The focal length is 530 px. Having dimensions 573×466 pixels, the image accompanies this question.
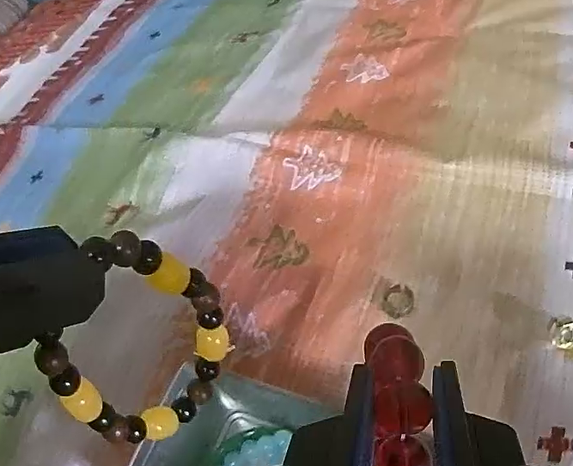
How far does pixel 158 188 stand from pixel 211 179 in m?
0.045

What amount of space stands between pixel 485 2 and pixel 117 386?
49.4cm

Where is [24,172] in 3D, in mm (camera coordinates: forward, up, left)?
(485, 61, 268)

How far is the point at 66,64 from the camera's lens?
0.612 metres

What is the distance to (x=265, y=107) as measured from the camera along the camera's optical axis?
45.2cm

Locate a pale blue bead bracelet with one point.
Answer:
(251, 456)

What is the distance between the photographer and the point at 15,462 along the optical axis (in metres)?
0.285

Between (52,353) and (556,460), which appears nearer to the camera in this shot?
(52,353)

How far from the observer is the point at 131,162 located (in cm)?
43.4

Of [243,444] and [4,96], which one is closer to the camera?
[243,444]

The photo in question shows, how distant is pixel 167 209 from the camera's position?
1.302 feet

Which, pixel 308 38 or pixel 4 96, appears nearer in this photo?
pixel 308 38

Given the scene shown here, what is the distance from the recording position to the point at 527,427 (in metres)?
0.241

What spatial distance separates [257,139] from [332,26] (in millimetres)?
182

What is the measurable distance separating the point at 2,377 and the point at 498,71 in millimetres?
466

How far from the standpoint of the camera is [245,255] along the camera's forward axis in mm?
355

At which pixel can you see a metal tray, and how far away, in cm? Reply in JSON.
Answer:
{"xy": [173, 452], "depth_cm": 23.8}

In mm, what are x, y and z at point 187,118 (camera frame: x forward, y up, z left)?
(461, 101, 91)

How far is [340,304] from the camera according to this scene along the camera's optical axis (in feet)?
1.046
